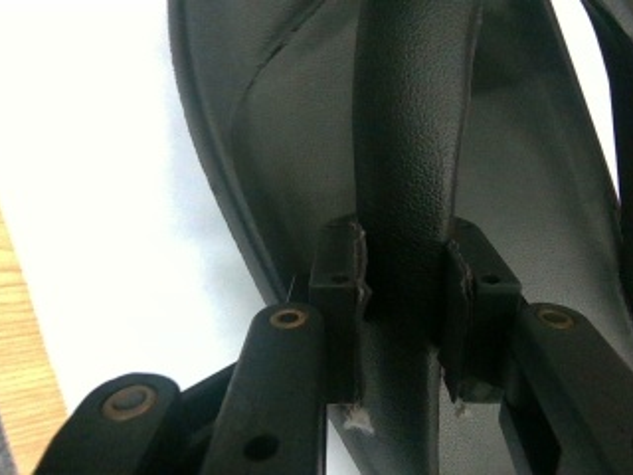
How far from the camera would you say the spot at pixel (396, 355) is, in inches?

4 in

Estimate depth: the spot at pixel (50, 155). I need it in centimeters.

16 cm

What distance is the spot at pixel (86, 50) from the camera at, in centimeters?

16 cm

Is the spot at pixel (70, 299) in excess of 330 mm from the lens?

nope

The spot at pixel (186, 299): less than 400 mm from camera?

yep

